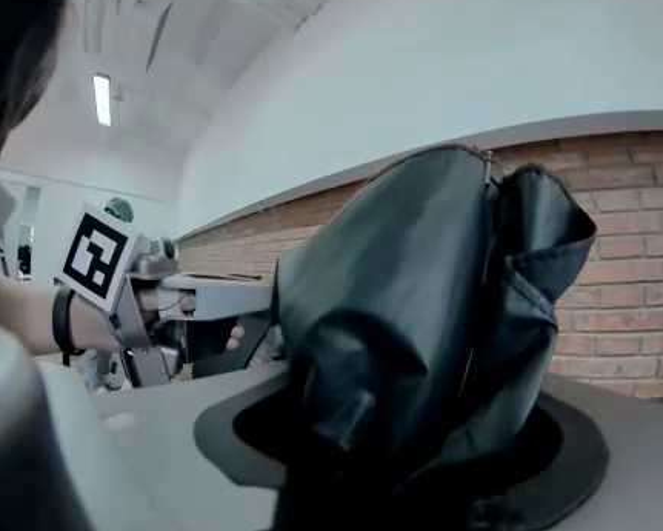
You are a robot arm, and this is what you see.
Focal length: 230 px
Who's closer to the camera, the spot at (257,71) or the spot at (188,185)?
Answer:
The spot at (257,71).
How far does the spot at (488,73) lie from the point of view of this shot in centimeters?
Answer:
37.2cm.
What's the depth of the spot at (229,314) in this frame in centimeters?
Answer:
20.1cm.
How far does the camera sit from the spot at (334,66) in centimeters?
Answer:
83.0cm.
